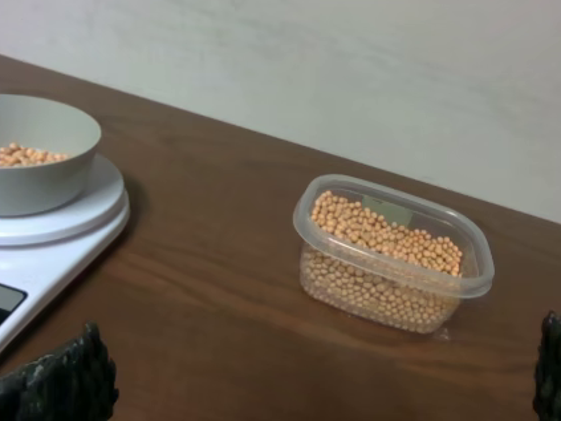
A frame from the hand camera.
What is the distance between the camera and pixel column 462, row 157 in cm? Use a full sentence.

From the lens, pixel column 462, row 157 is about 57.7 centimeters away.

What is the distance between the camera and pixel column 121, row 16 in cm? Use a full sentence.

From the lens, pixel column 121, row 16 is about 58.5 centimeters away.

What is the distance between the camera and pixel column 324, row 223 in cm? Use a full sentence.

From the lens, pixel column 324, row 223 is about 33.8 centimeters away.

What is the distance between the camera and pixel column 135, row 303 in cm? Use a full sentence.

From the lens, pixel column 135, row 303 is about 31.3 centimeters away.

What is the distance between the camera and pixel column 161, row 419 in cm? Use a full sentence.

From the lens, pixel column 161, row 419 is about 24.6 centimeters away.

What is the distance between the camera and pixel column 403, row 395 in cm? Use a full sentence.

From the lens, pixel column 403, row 395 is about 28.7 centimeters away.

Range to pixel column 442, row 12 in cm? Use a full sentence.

The camera is separated from pixel column 442, row 12 by 49.8 centimeters.

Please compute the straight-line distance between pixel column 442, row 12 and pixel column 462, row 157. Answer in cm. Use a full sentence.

The actual distance between pixel column 442, row 12 and pixel column 462, row 157 is close to 19.0 centimeters.

